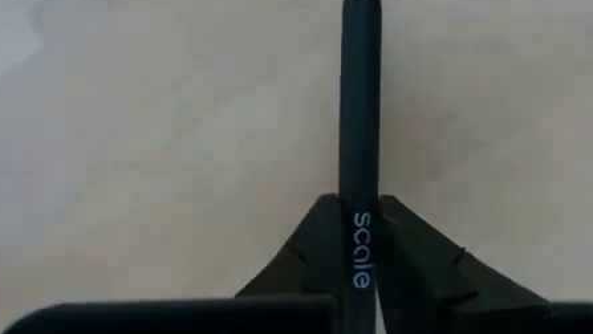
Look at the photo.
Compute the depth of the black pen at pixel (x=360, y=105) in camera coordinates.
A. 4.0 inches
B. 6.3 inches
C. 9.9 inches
A
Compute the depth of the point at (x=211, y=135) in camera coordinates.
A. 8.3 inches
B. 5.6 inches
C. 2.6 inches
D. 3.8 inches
B
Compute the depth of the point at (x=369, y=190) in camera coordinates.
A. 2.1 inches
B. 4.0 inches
B
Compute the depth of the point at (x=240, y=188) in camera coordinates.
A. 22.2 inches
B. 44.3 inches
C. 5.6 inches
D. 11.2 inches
C
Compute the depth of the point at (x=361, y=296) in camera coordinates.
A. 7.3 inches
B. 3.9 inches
B
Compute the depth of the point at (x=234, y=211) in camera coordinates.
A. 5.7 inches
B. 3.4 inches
A
